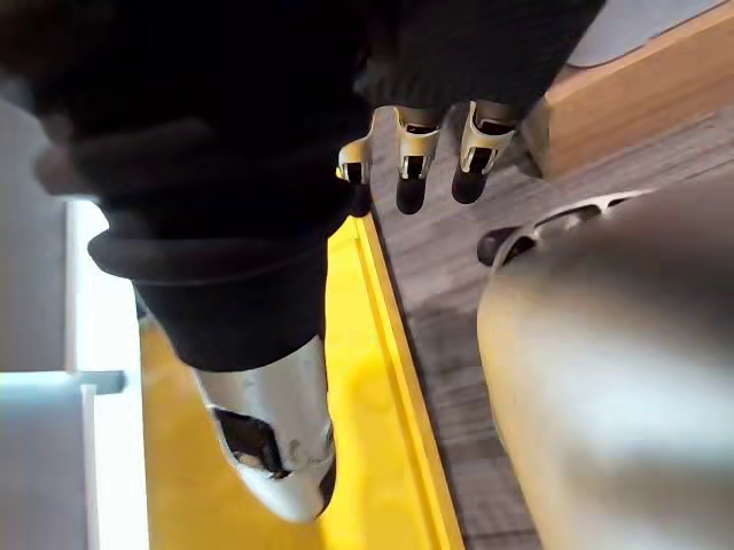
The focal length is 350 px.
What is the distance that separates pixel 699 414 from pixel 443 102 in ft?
0.285

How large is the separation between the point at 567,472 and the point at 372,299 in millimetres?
388

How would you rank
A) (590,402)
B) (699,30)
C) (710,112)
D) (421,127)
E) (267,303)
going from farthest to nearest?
(710,112) > (699,30) > (421,127) > (590,402) > (267,303)

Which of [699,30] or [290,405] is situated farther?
[699,30]

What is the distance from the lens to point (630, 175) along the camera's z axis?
1.775 feet

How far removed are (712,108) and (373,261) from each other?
1.655 ft

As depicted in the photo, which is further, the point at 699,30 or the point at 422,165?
the point at 699,30

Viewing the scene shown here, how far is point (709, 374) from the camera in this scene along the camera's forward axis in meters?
0.077

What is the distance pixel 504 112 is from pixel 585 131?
424 millimetres

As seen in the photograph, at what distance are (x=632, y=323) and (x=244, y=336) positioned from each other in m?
0.100

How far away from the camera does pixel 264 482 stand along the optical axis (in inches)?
2.52

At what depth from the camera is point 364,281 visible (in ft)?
1.617

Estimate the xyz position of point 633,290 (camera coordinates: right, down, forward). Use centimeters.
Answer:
(7.8, 0.1, 9.9)

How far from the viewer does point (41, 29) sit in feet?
0.117

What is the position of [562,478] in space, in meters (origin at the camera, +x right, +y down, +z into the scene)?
(0.058, 0.055, 0.100)

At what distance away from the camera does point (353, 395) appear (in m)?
0.469

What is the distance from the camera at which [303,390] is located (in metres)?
0.062

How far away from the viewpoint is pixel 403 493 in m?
0.422

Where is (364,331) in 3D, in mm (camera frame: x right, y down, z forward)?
(9, 61, 479)

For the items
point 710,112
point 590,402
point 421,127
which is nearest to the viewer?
point 590,402

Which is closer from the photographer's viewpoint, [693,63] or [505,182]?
[693,63]

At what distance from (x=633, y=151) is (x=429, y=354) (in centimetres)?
43.5

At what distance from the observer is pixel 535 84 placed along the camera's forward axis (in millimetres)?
69
